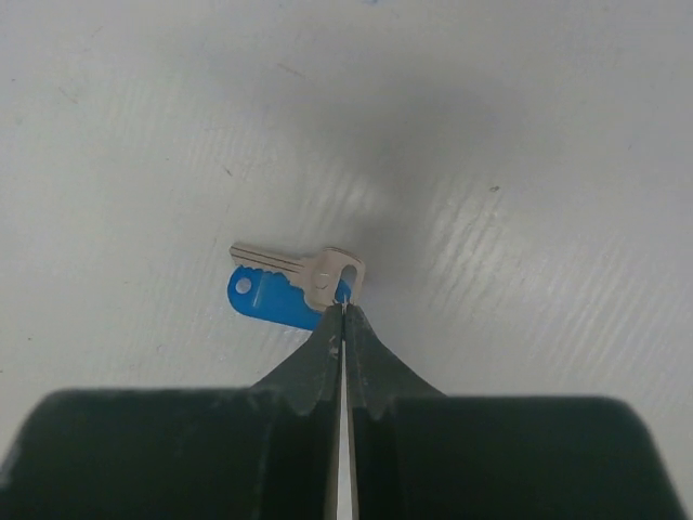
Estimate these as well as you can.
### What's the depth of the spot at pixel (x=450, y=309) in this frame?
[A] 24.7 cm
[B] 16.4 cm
[B]

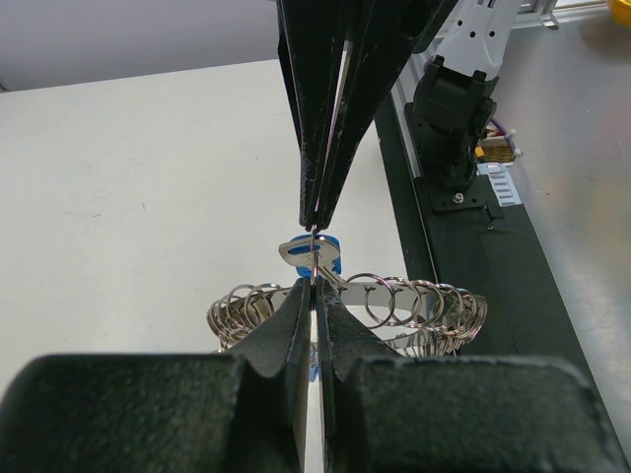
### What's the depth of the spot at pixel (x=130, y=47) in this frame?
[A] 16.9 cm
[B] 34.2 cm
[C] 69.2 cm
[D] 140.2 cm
[C]

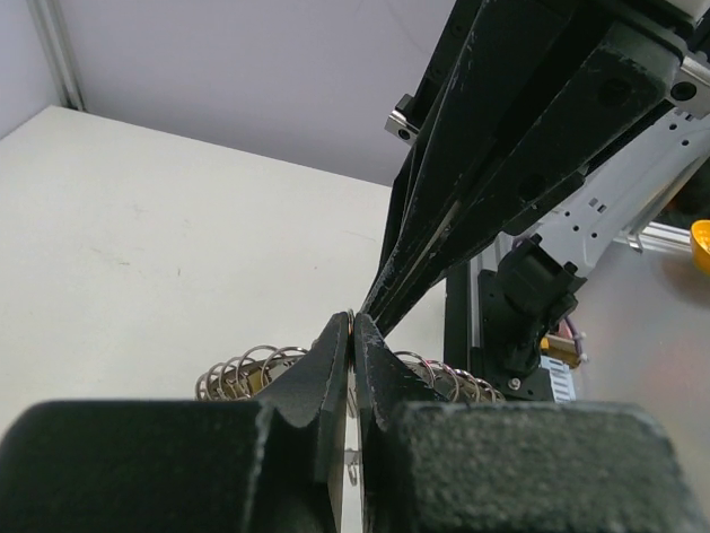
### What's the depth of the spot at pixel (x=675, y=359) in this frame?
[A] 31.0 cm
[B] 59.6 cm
[B]

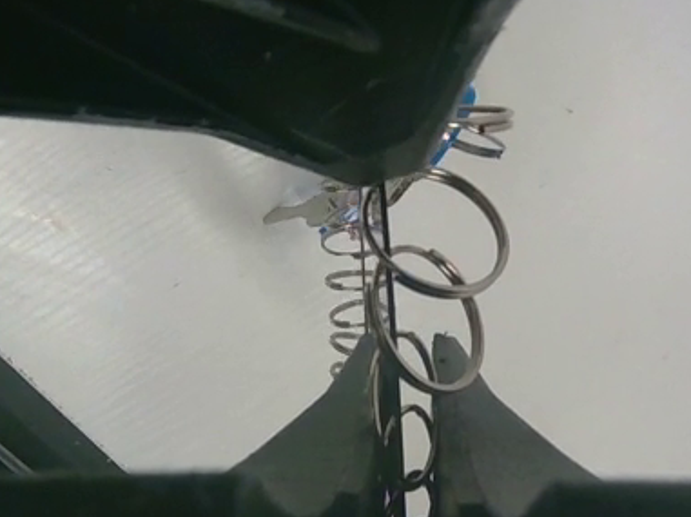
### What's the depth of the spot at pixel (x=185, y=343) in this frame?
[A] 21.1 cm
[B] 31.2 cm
[B]

